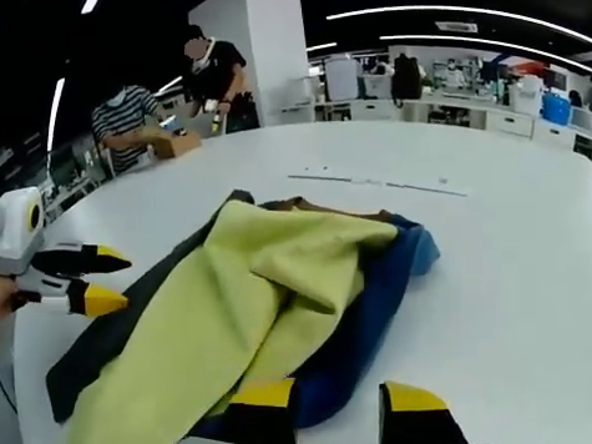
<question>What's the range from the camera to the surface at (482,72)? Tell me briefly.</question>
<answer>354.1 cm.</answer>
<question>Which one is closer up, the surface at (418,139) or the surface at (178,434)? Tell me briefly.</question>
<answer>The surface at (178,434).</answer>
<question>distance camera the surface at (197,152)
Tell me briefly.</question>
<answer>Somewhere near 95.8 cm.</answer>
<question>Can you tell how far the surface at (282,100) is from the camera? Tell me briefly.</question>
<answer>275.1 cm or so.</answer>
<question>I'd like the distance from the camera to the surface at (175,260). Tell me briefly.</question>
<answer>25.8 cm or so.</answer>
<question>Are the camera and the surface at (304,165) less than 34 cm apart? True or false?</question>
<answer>False</answer>
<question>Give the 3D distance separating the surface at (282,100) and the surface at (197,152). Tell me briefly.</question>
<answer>~211.0 cm</answer>
